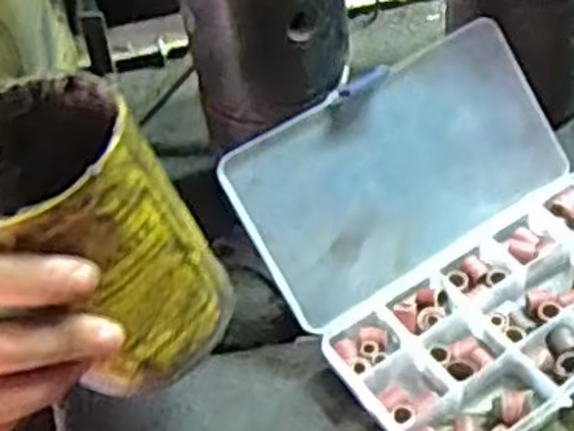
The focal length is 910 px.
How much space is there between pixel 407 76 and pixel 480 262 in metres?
0.11

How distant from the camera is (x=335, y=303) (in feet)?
1.50

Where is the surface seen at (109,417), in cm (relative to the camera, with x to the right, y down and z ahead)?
(-8.4, 9.6, 44.0)

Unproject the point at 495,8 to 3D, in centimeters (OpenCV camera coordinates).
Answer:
(11.2, -11.1, 48.5)

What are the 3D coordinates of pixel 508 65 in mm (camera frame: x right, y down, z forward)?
(121, -82, 491)

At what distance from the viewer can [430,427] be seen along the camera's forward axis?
40.6 centimetres

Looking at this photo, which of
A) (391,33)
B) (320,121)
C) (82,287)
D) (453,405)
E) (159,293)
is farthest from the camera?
(391,33)

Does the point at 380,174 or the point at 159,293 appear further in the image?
the point at 380,174

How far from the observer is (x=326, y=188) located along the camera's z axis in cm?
46.0

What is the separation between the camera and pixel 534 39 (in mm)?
490

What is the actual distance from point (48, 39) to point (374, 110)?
0.626 ft

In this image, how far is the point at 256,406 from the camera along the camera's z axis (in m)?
0.45

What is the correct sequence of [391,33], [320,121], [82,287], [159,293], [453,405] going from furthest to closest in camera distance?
1. [391,33]
2. [320,121]
3. [453,405]
4. [159,293]
5. [82,287]

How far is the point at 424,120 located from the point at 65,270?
23.4 cm

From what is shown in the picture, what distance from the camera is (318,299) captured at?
45.4 cm

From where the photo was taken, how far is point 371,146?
472 mm

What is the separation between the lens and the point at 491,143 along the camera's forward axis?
490mm

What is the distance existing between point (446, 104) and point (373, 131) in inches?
1.80

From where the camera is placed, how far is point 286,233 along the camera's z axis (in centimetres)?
44.7

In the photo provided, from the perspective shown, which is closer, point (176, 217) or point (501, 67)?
point (176, 217)

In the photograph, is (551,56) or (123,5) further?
(123,5)

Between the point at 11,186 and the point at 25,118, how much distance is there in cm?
3.0

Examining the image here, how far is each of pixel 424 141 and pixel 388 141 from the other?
0.02 metres
